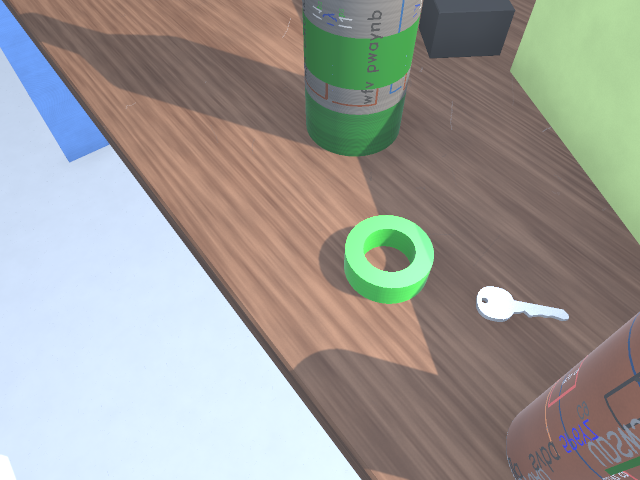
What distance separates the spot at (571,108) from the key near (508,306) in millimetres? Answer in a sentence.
The actual distance between the spot at (571,108) and the key near (508,306) is close to 174 mm.
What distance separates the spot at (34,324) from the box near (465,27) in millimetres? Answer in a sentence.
The actual distance between the spot at (34,324) and the box near (465,27) is close to 1167 mm.
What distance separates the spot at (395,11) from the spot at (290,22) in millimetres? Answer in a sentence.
The actual distance between the spot at (395,11) and the spot at (290,22) is close to 228 mm.
